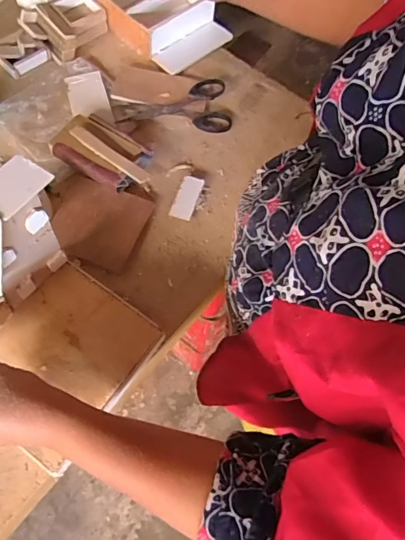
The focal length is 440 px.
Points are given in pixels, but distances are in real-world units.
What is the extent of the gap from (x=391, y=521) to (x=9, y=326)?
372 mm

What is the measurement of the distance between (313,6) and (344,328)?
35.7cm

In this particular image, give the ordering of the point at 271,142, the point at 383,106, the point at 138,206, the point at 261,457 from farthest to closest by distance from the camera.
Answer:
1. the point at 271,142
2. the point at 138,206
3. the point at 261,457
4. the point at 383,106

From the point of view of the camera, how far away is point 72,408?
1.090 ft

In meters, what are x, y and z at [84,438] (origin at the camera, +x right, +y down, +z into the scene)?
(-0.092, 0.130, 0.323)

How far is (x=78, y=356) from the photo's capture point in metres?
0.431

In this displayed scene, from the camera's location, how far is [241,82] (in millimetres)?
635

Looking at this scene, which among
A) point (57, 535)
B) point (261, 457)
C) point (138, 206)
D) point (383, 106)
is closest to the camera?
point (383, 106)

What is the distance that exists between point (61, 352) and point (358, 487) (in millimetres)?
301

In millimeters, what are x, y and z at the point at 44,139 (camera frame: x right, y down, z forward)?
(-213, -174, 572)

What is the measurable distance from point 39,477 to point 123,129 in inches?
16.92

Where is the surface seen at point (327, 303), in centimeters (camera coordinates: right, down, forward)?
(7.3, 2.1, 27.0)

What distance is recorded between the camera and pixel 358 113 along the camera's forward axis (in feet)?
0.936

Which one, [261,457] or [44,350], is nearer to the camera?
[261,457]

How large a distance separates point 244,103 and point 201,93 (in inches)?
2.37

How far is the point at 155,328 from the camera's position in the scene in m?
0.451

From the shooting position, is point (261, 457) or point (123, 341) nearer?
point (261, 457)

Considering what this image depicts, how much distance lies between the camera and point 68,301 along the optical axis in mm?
454

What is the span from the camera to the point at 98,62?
63.8cm

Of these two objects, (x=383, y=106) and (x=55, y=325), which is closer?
(x=383, y=106)

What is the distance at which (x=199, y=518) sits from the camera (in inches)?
11.97

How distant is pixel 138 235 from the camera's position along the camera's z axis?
512 mm

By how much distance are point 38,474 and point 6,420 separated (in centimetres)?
12.2
